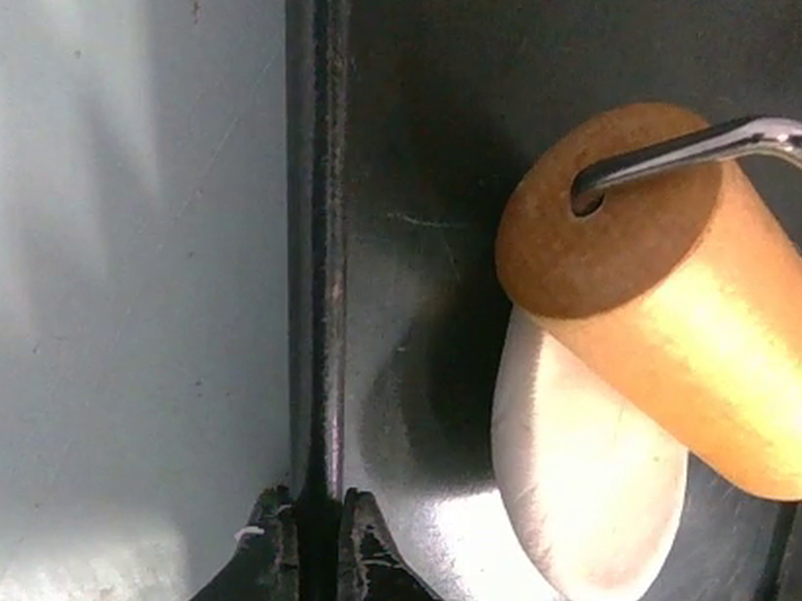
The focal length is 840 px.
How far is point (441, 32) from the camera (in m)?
0.132
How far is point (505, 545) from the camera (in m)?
0.190
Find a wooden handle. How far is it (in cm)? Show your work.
Position in the image: (666, 282)
Edges: (610, 382), (790, 244)
Apparent span = sqrt((790 - 610)^2 + (382 - 244)^2) = 227 px
True span: about 3.5 cm
Distance from the camera = focal length * true span / apparent span = 840 * 3.5 / 227 = 13.0 cm
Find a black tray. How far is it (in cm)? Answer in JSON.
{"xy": [470, 38], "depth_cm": 13.6}
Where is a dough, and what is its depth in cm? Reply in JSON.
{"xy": [589, 464], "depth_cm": 17.0}
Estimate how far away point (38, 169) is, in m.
0.106
